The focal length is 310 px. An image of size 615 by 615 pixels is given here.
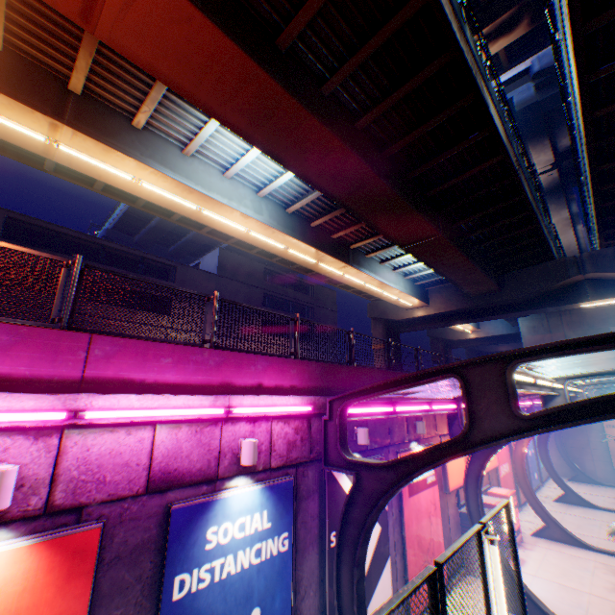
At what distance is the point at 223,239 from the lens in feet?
61.7

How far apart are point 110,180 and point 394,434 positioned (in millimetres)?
13464

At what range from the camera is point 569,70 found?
10062 mm

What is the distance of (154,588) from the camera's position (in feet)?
14.9

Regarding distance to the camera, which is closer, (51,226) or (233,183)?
(233,183)

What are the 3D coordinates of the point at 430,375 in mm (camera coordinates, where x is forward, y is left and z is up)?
(5438, -2167, -1198)

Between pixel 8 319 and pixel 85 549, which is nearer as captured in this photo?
pixel 85 549

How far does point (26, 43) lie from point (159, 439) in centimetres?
1121

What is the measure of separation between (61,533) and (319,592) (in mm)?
5505

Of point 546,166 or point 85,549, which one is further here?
point 546,166

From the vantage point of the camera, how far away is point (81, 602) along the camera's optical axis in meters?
3.85

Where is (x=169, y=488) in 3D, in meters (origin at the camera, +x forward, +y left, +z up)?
(4.95, 2.22, -2.91)

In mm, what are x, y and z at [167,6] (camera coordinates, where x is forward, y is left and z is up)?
(6262, 2847, 6135)

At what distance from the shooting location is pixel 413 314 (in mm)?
27109

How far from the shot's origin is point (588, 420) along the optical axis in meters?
3.88

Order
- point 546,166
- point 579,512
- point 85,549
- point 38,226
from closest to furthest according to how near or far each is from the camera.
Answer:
point 85,549, point 579,512, point 38,226, point 546,166

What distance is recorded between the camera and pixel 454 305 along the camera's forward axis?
24859 mm

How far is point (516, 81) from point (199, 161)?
28812 millimetres

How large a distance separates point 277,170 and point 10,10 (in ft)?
27.3

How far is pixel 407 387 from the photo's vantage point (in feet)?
18.6

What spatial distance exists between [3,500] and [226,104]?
30.1 feet

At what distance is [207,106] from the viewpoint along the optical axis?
841cm

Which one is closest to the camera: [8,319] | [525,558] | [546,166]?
[8,319]
